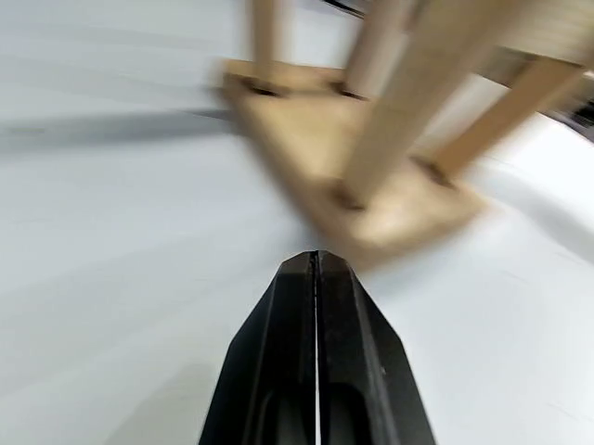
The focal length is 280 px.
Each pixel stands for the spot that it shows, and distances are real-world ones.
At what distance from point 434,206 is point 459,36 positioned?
119 mm

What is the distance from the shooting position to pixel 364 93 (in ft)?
0.907

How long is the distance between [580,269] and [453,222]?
141mm

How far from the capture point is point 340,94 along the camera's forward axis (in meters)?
0.274

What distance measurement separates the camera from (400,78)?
4.86 inches

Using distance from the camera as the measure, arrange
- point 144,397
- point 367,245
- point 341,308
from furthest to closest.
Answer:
point 367,245
point 144,397
point 341,308

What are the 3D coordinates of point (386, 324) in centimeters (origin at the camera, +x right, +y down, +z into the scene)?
(1.9, 2.0, 6.5)

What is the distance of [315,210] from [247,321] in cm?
11.1

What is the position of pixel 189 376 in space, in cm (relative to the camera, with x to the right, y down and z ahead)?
(-4.6, 5.4, 11.2)

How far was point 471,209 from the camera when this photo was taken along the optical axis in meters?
0.222

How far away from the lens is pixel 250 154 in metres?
0.204

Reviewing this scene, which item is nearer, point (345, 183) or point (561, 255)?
point (345, 183)

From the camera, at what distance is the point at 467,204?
8.84 inches

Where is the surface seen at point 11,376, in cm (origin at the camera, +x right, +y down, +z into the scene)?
(-10.3, 4.8, 9.6)

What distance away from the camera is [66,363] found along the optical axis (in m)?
0.104

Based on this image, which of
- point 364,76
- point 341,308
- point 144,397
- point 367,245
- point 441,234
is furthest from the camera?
point 364,76

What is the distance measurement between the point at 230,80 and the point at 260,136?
0.209 ft

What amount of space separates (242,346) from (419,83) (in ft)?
0.403

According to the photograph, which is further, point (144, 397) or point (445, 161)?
point (445, 161)

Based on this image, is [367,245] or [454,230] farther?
[454,230]

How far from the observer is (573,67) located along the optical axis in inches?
6.49

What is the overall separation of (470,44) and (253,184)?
129 mm

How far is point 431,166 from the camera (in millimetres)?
244
